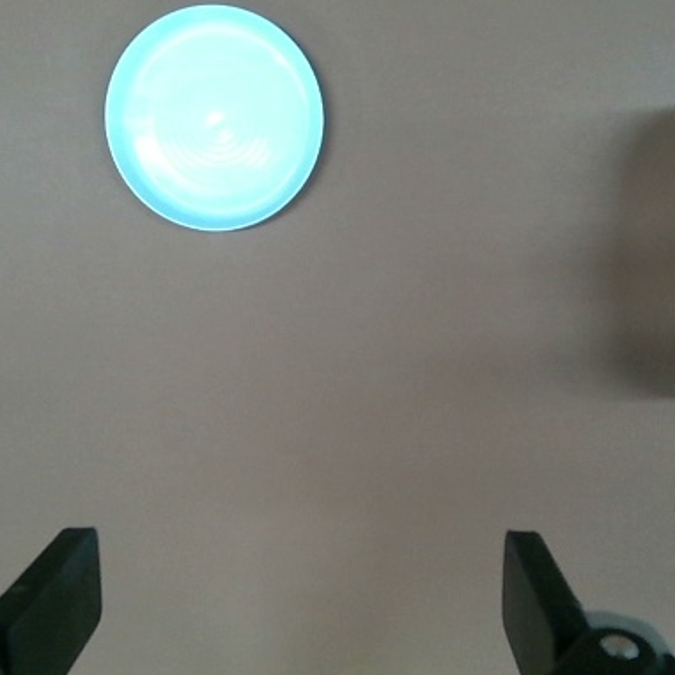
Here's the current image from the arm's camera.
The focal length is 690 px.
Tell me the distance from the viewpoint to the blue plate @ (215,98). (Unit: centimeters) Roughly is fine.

59cm

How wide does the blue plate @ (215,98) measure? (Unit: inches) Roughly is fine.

7in

